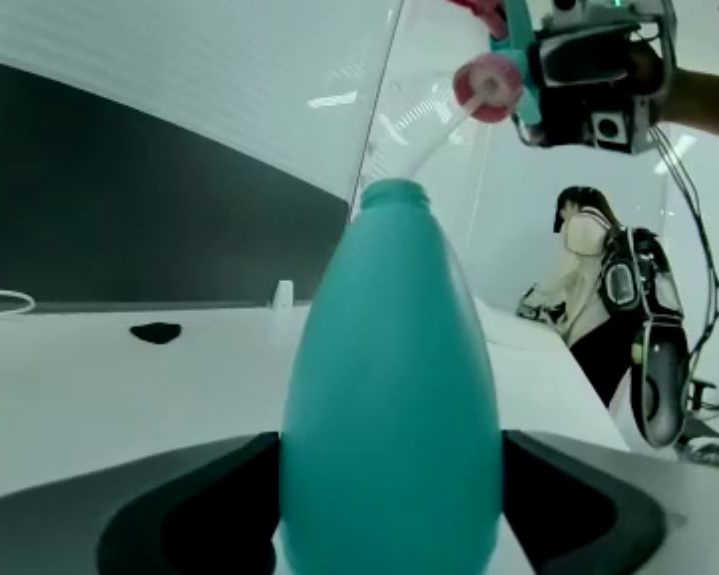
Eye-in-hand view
Tell me the distance from the camera to the bottle. No need to be exact.

0.06 metres

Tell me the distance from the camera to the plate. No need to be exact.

The camera can't see the plate from here.

The spot at (484, 460) or the spot at (287, 241): which one is nearer the camera?

the spot at (484, 460)

Looking at this photo, would you say the spot at (130, 154) is nearer to the camera than the spot at (405, 406)?

no

